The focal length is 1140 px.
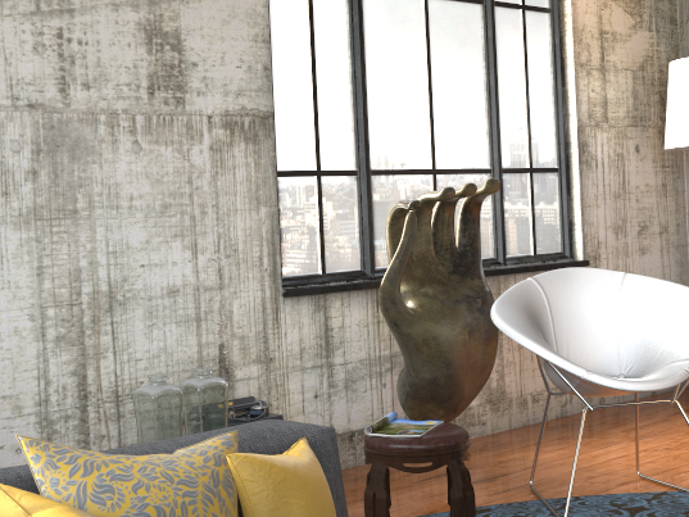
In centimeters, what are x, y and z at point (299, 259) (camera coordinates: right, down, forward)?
(-24, 1, 597)

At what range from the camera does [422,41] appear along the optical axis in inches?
260

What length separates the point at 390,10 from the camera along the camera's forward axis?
6429 millimetres

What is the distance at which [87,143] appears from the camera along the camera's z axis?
5.02 m

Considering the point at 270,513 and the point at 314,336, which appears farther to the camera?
the point at 314,336

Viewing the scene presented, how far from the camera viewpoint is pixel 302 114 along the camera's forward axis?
19.6 ft

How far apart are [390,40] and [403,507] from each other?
2666 millimetres

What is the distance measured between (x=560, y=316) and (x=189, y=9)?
2.28m

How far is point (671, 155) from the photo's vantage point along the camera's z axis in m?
8.13

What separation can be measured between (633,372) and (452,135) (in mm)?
2032

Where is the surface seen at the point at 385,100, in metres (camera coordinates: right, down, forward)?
(0.23, -0.89, 6.40)

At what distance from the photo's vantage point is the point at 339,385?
601 cm

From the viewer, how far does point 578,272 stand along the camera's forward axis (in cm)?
550

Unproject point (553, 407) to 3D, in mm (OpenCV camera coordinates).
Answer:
(1313, 933, 7209)

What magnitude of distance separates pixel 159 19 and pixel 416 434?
7.54 ft

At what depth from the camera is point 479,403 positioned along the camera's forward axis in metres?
6.74

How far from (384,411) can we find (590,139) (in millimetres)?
2488

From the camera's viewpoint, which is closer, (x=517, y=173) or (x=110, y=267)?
(x=110, y=267)

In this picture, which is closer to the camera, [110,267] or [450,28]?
[110,267]

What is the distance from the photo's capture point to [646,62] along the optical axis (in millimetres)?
7927

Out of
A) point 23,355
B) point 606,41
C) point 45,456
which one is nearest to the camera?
point 45,456

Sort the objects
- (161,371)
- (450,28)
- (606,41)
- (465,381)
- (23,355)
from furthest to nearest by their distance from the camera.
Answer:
(606,41), (450,28), (465,381), (161,371), (23,355)

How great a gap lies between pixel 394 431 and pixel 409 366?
1.19 meters
